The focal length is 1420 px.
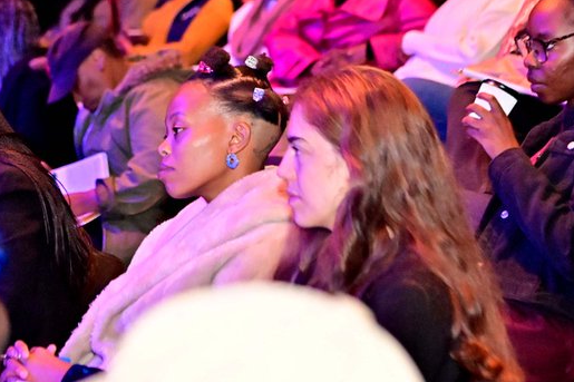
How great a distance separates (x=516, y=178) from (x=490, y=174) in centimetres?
10

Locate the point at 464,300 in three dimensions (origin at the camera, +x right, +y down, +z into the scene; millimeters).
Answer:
(303, 187, 2489)

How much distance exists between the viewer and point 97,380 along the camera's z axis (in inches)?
55.2

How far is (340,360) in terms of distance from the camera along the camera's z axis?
1375 millimetres

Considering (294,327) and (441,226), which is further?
(441,226)

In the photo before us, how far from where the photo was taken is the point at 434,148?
2.64 metres

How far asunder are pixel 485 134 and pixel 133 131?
2024mm

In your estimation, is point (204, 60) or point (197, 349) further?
point (204, 60)

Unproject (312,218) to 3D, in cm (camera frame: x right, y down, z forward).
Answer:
(5, 5, 267)

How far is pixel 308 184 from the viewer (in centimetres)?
265

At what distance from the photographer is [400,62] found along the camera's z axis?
6.19 metres

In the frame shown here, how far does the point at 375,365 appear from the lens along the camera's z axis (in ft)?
4.59

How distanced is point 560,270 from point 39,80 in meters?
3.52

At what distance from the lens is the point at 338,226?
2.59 metres

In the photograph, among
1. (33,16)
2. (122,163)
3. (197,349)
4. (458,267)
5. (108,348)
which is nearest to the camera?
(197,349)

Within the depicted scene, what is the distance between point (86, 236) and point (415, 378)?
2481mm

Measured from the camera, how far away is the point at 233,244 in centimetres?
330

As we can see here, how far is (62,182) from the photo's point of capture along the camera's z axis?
16.2 ft

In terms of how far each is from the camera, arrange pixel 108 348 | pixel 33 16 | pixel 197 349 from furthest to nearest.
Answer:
1. pixel 33 16
2. pixel 108 348
3. pixel 197 349

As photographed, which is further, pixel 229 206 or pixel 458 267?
pixel 229 206

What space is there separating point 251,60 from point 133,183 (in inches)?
52.0

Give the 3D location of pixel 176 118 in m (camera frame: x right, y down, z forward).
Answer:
(-0.28, -0.18, 3.54)

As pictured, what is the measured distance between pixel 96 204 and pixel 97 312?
153 centimetres
